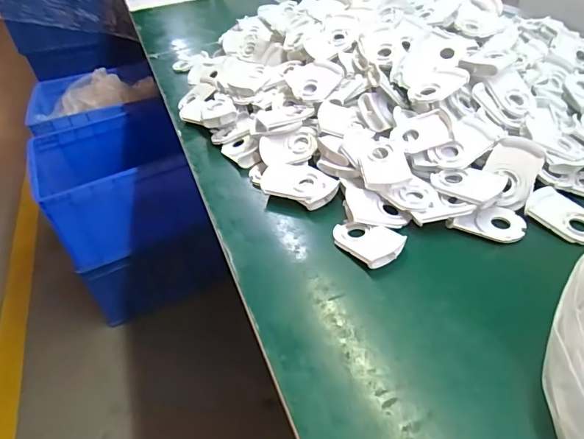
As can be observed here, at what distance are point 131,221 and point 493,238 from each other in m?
1.136

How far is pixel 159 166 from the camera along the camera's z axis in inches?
52.02

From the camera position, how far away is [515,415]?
0.344m

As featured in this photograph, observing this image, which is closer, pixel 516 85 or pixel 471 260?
pixel 471 260

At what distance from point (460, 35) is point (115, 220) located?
1.086 m

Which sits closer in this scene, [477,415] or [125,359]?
[477,415]

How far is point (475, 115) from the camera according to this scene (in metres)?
0.596

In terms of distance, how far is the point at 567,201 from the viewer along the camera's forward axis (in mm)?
518

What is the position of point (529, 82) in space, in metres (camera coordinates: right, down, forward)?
(0.349, -0.201, 0.627)

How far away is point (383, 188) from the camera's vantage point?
20.70 inches

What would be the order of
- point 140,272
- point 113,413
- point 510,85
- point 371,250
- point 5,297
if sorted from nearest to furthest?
point 371,250, point 510,85, point 113,413, point 140,272, point 5,297

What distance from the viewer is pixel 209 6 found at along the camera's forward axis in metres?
1.873

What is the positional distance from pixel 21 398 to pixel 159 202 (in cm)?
74.7

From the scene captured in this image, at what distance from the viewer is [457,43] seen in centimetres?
66.4

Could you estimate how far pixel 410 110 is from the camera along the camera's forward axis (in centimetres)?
63.3

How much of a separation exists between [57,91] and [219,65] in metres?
1.502

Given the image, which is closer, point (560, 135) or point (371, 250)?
point (371, 250)

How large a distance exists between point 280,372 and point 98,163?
4.625 ft

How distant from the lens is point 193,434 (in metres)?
1.416

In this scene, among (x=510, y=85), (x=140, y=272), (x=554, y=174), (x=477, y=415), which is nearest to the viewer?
(x=477, y=415)

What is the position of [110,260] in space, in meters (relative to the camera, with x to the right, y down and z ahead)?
(-0.591, 0.133, 1.393)

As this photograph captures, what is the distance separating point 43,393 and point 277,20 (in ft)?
4.274

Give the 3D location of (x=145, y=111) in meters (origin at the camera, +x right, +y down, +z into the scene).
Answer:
(-0.561, -0.412, 1.636)
